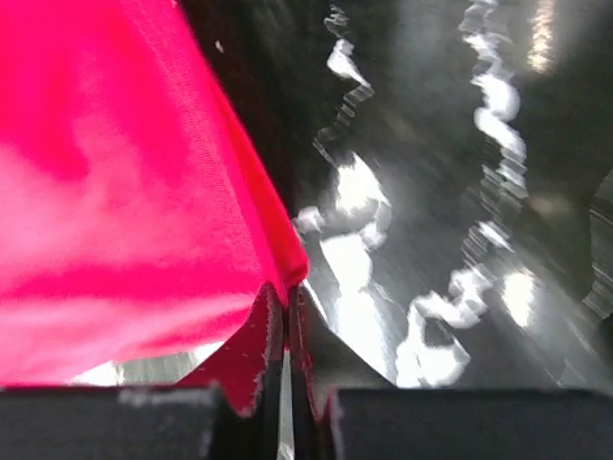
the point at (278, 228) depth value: 15.2 centimeters.
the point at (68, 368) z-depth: 18.0 centimeters.
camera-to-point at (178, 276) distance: 15.9 centimeters.
